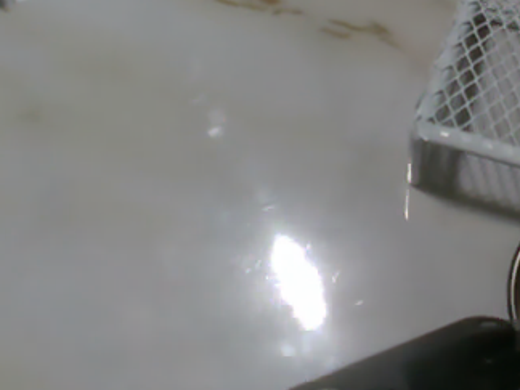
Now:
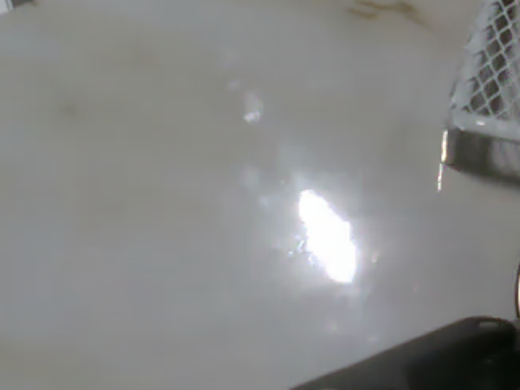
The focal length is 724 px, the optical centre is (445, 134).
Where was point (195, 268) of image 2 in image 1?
[149, 282]
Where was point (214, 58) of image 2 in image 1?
[183, 70]
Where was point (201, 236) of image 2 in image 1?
[158, 249]
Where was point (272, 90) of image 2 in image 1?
[240, 105]
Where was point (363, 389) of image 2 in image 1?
on the gripper
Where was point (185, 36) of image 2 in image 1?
[156, 47]
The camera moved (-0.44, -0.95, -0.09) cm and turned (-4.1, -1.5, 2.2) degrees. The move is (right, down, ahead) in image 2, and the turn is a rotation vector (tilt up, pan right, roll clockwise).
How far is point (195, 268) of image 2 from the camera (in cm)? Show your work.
Same point in image 1: (149, 282)
Lens distortion: small
Without the rotation = (149, 282) rotated by (4.1, 1.5, -2.2) degrees = (179, 238)
Shift in y = 238 - 268 = -30 px
Pixels from centre = 238 - 134 = 104 px
Depth = (focal length × move down - pixels from centre × move ahead) / shift = (724 × (-0.95) - 104 × (-0.09)) / (-30) = (-687.8 - (-9.36)) / (-30) = -678.44 / (-30) = 22.6 cm
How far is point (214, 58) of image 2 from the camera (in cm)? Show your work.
Same point in image 1: (183, 70)
Lens distortion: small
Without the rotation = (183, 70) rotated by (4.1, 1.5, -2.2) degrees = (199, 28)
Shift in y = 28 - 58 = -30 px
Pixels from centre = 28 - 134 = -106 px
Depth = (focal length × move down - pixels from centre × move ahead) / shift = (724 × (-0.95) - (-106) × (-0.09)) / (-30) = (-687.8 - 9.54) / (-30) = -697.34 / (-30) = 23.2 cm
